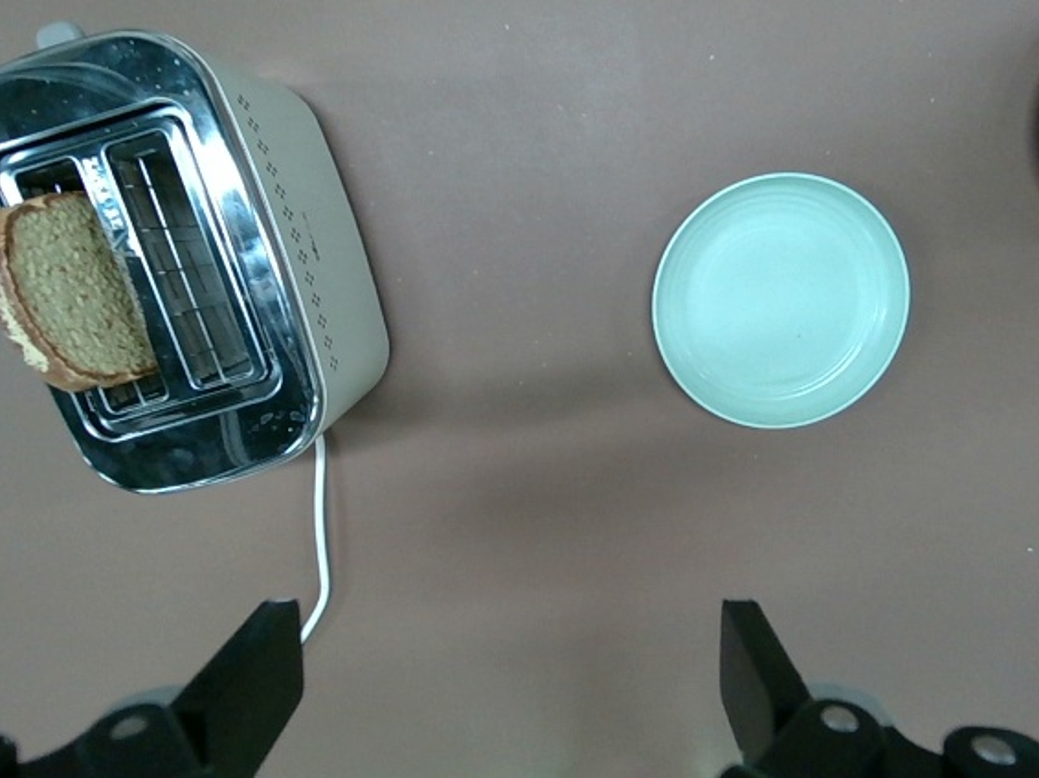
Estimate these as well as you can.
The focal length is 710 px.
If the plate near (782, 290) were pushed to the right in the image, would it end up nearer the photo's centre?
no
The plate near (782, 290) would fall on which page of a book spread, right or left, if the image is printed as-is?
right
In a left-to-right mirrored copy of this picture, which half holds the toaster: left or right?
right
